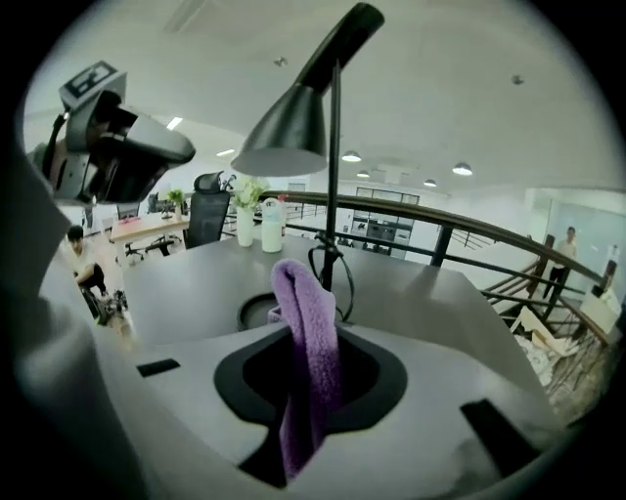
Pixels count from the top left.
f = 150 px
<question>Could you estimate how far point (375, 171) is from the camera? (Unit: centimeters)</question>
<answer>561.8 cm.</answer>
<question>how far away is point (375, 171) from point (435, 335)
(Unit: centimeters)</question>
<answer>675.8 cm.</answer>
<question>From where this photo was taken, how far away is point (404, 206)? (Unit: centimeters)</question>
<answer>68.6 cm.</answer>
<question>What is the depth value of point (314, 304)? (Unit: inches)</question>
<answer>3.2 in.</answer>
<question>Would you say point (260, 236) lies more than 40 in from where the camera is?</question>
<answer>No.</answer>
